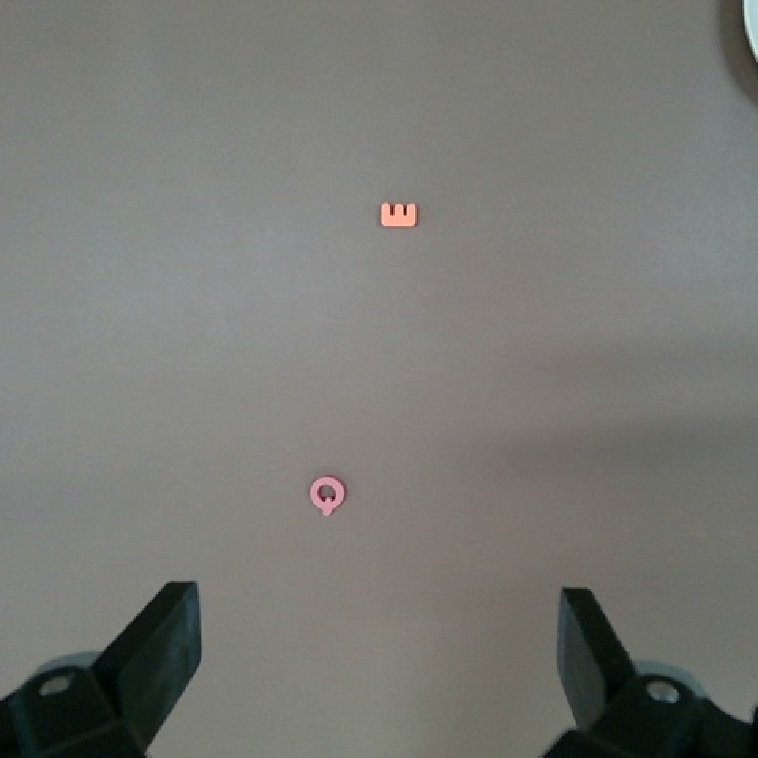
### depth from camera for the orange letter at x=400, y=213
55.4 centimeters, roughly.

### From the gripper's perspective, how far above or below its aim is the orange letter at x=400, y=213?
You need 18.3 centimeters up.

